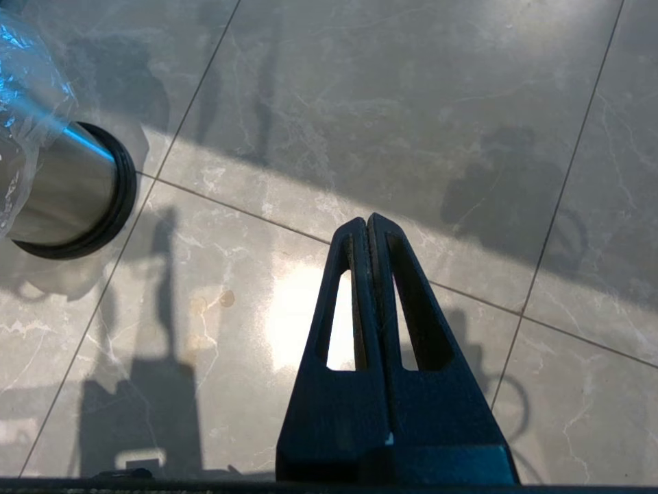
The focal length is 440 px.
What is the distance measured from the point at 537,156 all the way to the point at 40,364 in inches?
31.96

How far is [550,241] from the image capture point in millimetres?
627

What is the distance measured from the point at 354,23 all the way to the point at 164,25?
321 millimetres

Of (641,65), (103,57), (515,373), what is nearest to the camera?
(515,373)

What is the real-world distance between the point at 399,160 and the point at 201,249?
0.33 metres

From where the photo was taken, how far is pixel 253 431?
617 mm

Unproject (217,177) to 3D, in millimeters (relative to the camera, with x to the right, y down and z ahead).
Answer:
(-174, -108, 690)

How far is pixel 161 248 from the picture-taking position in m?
0.68

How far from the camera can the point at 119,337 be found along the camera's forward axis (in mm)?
661

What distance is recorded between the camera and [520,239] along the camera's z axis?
0.63 meters

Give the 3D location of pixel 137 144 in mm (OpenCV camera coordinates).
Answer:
(-309, -165, 711)

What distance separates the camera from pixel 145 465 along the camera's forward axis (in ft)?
2.04

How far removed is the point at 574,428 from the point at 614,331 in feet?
0.48

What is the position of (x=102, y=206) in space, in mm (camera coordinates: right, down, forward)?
(-338, -60, 657)

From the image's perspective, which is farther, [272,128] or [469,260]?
[272,128]

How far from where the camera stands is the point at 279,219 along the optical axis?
2.199 feet

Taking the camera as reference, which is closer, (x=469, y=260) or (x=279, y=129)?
(x=469, y=260)

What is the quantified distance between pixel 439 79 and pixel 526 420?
517 mm

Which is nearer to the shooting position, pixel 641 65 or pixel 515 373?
pixel 515 373

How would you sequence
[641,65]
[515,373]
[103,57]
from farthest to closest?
1. [103,57]
2. [641,65]
3. [515,373]

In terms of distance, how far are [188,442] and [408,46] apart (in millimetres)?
686

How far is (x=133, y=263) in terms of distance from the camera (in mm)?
679

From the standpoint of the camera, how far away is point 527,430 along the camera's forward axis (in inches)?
23.10
